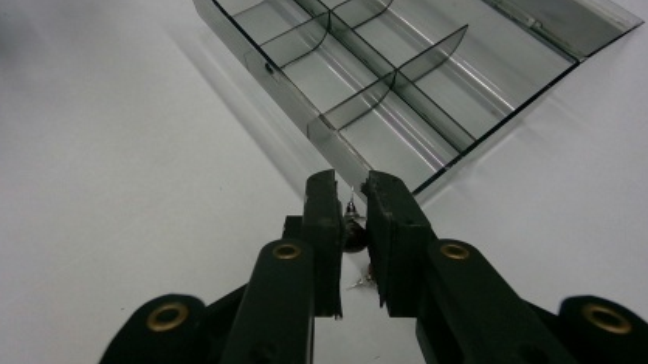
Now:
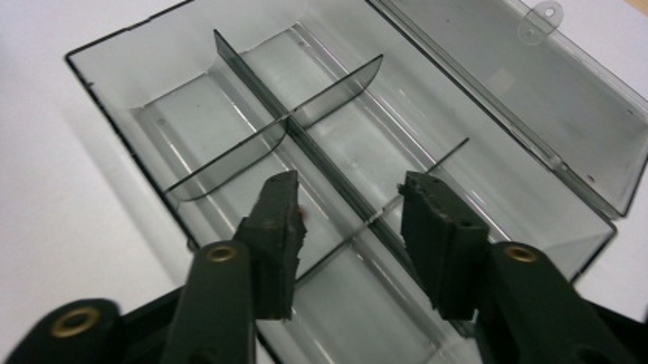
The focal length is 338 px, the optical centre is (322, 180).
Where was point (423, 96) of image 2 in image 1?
[435, 13]
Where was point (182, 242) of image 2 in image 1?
[252, 105]
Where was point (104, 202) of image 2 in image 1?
[196, 80]
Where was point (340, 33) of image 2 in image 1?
out of view
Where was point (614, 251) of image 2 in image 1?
[597, 120]
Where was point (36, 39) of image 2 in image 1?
out of view
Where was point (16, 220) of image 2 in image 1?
[137, 90]
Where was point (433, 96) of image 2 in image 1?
[443, 13]
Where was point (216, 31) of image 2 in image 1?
out of view
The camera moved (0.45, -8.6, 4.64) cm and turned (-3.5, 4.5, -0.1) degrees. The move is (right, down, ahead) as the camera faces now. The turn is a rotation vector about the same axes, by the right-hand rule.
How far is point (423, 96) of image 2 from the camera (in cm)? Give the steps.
Same point in image 1: (435, 13)
Lens distortion: small
Without the rotation = (435, 13) rotated by (3.5, -4.5, 0.1) degrees = (410, -9)
Parallax in y = -9 - 96 = -105 px
Pixels from centre = -9 - 180 = -189 px
Depth = (focal length × move down - pixels from centre × move ahead) / parallax = (338 × (-8.6) - (-189) × 4.64) / (-105) = (-2906.8 - (-876.96)) / (-105) = -2029.84 / (-105) = 19.3 cm
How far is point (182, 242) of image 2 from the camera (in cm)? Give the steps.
Same point in image 1: (252, 105)
Lens distortion: small
Without the rotation = (252, 105) rotated by (3.5, -4.5, 0.1) degrees = (223, 81)
Parallax in y = 81 - 242 = -161 px
Pixels from centre = 81 - 180 = -99 px
Depth = (focal length × move down - pixels from centre × move ahead) / parallax = (338 × (-8.6) - (-99) × 4.64) / (-161) = (-2906.8 - (-459.36)) / (-161) = -2447.44 / (-161) = 15.2 cm
